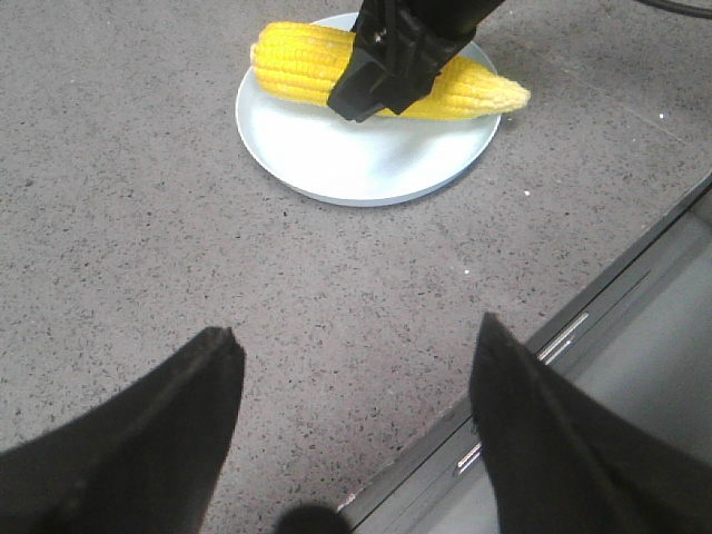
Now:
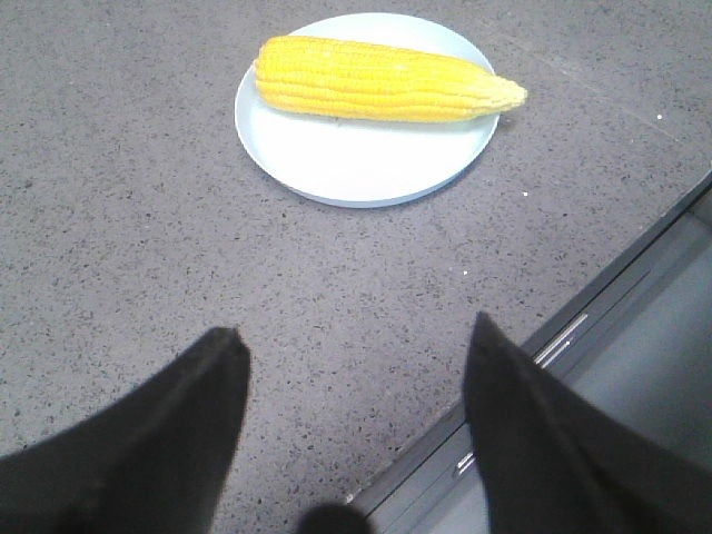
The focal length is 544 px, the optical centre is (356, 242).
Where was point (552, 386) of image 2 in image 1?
[561, 386]
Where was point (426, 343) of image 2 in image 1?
[428, 342]
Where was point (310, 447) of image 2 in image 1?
[312, 447]
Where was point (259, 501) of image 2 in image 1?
[261, 500]
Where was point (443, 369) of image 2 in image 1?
[445, 369]
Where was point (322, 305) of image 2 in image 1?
[323, 304]
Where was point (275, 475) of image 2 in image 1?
[276, 475]
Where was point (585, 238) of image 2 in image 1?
[587, 237]
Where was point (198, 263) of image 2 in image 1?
[199, 261]
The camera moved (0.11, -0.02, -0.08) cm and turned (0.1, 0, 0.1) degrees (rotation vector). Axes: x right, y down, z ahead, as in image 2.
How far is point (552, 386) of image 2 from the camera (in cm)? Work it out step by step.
In image 1: (561, 386)
Lens distortion: small
With the camera's turn undone = (561, 386) rotated by (-0.1, 0, -0.1) degrees = (561, 387)
Parallax in x = 561 - 552 = 9 px, too small to triangulate
Depth by eye ~ 9.3 cm
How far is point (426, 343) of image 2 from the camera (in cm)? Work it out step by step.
In image 1: (428, 342)
Lens distortion: small
With the camera's turn undone = (428, 342) rotated by (-0.1, 0, -0.1) degrees = (428, 343)
Parallax in x = 428 - 426 = 2 px, too small to triangulate
Depth by eye ~ 29.9 cm
